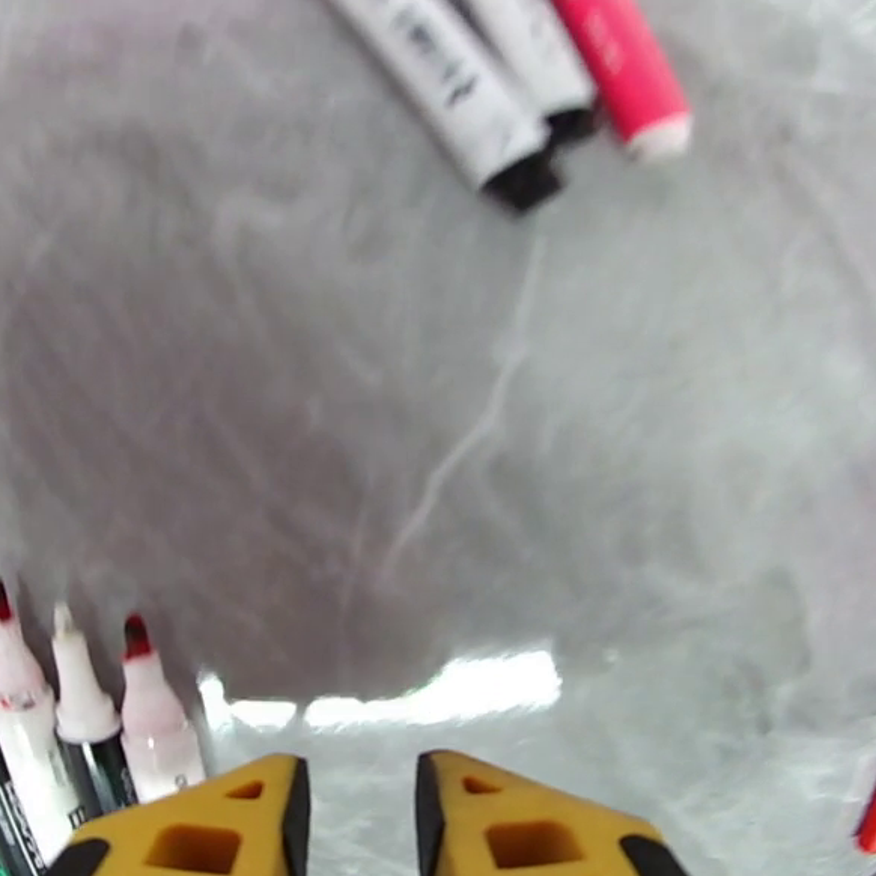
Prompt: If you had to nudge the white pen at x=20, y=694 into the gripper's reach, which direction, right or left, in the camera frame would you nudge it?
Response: right

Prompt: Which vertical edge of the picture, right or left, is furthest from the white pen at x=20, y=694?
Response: right

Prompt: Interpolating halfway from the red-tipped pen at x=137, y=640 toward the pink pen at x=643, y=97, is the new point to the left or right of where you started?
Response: right

